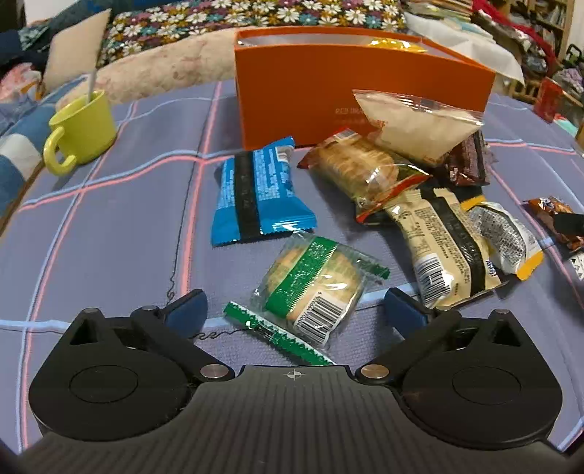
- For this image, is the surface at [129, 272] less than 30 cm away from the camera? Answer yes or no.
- yes
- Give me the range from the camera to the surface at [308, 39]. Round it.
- ~31 cm
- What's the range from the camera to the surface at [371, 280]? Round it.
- ~16 cm
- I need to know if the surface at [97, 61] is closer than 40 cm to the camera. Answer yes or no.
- no
